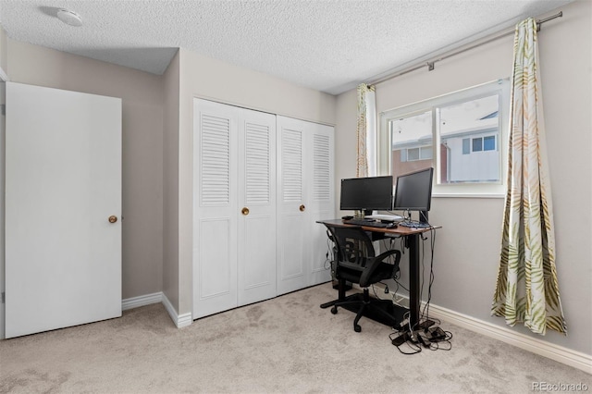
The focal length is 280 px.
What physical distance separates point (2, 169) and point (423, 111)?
372cm

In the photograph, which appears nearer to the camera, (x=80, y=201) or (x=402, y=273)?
(x=80, y=201)

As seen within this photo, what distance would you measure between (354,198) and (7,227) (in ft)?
9.88

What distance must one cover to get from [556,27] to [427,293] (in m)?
2.32

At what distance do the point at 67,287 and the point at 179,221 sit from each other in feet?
3.59

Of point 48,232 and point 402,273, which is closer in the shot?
point 48,232

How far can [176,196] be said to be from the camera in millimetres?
2510

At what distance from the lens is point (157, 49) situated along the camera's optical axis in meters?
2.47

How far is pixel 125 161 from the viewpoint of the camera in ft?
9.23

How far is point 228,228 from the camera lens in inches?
108

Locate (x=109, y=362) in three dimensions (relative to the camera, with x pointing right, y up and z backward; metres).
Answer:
(-1.28, -1.13, -1.90)

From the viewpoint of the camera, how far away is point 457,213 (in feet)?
8.11

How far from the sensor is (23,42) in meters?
2.34

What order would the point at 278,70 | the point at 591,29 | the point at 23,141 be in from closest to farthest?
the point at 591,29 < the point at 23,141 < the point at 278,70

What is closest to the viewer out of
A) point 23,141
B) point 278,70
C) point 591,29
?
point 591,29

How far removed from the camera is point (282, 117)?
313cm

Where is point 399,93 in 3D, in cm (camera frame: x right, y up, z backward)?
(109, 109, -294)

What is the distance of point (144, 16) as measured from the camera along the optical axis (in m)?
2.00

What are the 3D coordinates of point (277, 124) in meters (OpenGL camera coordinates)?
(-0.21, 0.81, -3.08)

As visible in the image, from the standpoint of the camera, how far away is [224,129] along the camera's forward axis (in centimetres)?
270

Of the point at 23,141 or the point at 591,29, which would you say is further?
the point at 23,141

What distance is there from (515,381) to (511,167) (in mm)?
1429

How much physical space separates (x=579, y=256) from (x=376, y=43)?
215cm
